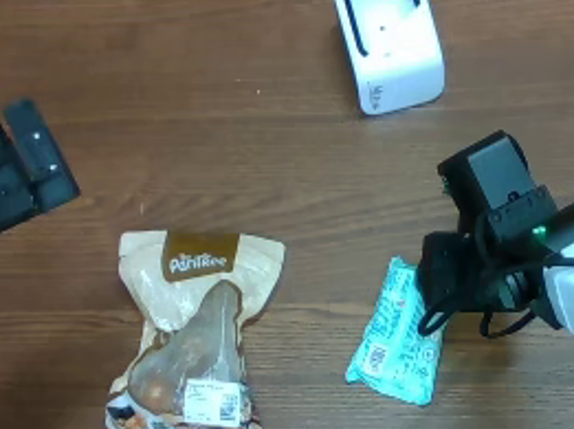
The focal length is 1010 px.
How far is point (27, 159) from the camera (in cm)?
61.4
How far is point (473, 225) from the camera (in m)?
0.746
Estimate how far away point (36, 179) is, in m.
0.616
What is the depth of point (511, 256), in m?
0.681
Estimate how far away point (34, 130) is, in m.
0.613
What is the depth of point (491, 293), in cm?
78.5
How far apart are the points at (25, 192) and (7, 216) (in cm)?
1.8
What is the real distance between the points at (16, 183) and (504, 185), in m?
0.325
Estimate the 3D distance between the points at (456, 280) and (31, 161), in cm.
35.5
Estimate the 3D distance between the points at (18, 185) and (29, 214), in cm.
1.8
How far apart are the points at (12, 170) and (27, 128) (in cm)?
3.8
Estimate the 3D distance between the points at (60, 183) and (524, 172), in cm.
31.5
